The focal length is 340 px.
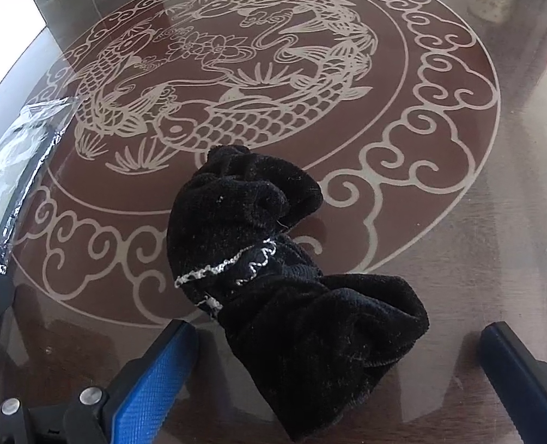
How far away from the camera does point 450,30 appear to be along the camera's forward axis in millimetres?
174

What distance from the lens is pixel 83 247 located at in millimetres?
145

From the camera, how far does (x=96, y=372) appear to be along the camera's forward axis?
0.386 ft

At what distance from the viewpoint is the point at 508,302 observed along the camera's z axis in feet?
0.33

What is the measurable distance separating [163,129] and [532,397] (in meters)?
0.19

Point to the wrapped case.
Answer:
(3, 192)

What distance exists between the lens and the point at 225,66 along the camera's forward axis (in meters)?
0.18

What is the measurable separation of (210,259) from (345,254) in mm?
53

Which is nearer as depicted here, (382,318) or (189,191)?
(382,318)

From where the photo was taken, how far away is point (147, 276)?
0.13 metres

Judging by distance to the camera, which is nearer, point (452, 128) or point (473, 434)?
point (473, 434)

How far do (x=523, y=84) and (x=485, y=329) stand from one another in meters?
0.15

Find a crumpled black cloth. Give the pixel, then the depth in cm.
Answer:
(286, 284), 8.7 cm

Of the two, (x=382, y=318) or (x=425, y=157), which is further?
(x=425, y=157)

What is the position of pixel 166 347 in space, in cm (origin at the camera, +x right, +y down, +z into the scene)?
(-3.4, 3.8, 9.6)

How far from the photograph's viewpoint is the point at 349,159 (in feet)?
0.46

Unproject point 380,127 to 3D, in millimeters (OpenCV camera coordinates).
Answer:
(48, -44, 144)

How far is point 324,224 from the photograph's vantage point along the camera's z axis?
12.8 centimetres

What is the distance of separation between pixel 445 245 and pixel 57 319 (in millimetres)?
175
